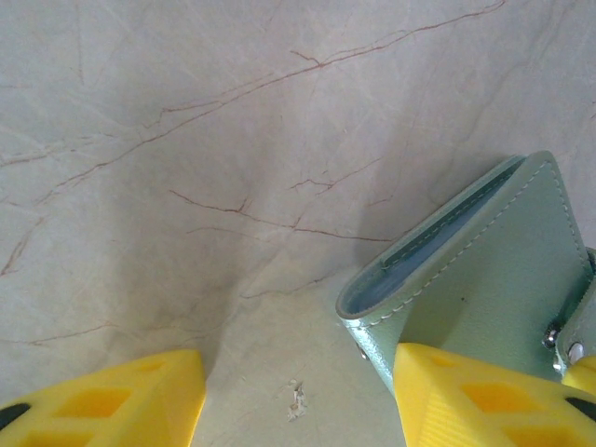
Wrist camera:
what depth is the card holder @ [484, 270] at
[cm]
Approximately 9.5 cm

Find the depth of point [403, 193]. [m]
Approximately 0.104 m

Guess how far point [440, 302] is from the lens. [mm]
Approximately 91 mm

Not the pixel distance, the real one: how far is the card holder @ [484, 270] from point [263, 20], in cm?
Approximately 8.2 cm

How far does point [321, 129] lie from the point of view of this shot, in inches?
Approximately 3.6 in

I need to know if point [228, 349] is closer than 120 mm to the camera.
Yes

